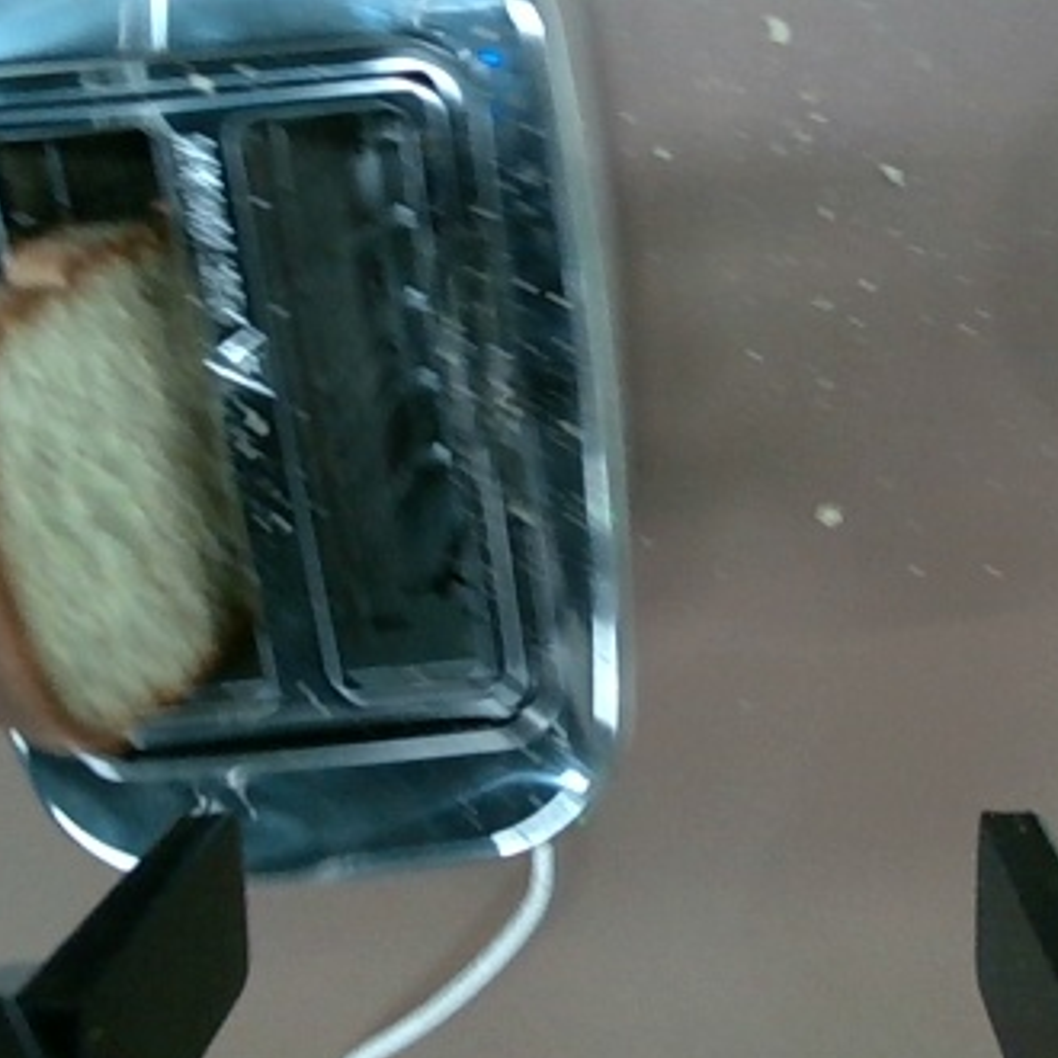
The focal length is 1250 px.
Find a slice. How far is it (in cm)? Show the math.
Position in the image: (65, 492)
Edges: (19, 252), (118, 749)
Span in pixels = √((118 - 19)² + (749 - 252)²) = 507 px
True span ≈ 10.7 cm
Distance = focal length × true span / span in pixels = 1250 × 10.7 / 507 = 26.4 cm
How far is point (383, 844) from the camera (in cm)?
31.2
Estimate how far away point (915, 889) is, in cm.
54.7
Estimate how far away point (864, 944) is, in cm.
55.5
